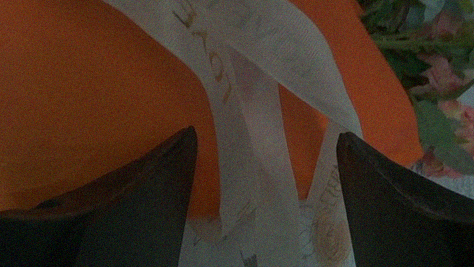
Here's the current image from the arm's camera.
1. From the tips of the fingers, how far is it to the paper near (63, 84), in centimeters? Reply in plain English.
Distance from the fingertips to the paper near (63, 84): 7.6 centimetres.
